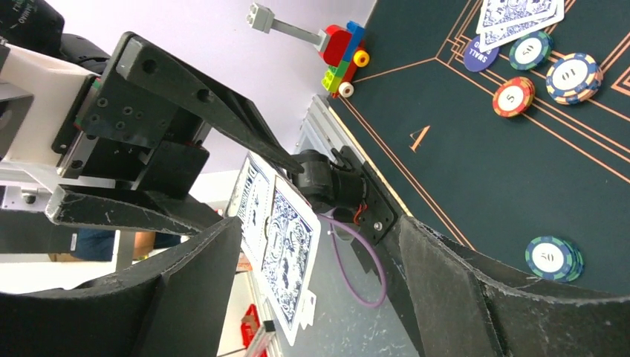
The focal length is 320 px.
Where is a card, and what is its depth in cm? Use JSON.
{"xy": [526, 14], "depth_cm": 35.3}
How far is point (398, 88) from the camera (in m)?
0.522
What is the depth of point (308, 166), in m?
0.485
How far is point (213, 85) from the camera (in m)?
0.221
